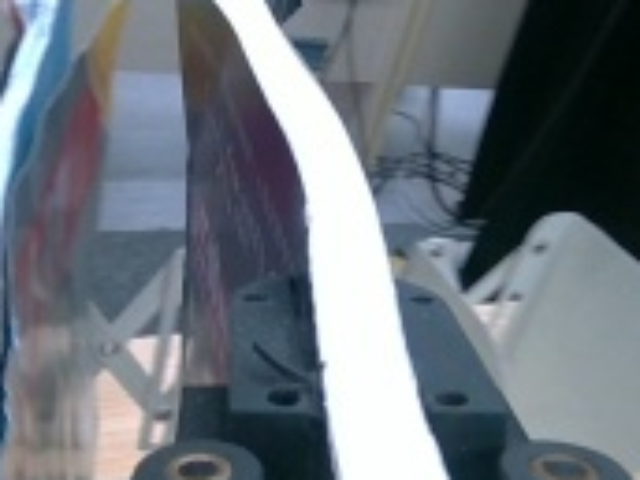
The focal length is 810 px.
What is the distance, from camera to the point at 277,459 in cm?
7.9

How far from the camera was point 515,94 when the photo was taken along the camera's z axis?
1.645 metres

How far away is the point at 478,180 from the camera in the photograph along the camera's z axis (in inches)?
69.08

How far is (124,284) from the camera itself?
5.084 feet

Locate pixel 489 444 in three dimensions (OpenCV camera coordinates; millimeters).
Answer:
(16, 20, 80)

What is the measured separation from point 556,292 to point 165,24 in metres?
1.247

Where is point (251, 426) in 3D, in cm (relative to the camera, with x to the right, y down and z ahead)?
(-0.7, 1.8, 7.9)

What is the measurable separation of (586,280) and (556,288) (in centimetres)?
2.1

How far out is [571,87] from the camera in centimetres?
157.3

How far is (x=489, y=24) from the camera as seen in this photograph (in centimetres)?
184.2

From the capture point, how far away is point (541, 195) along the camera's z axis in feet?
5.622

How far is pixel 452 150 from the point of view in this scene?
2.229 m

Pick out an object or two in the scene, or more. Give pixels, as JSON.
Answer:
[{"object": "thin colourful magazine", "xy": [24, 280]}]
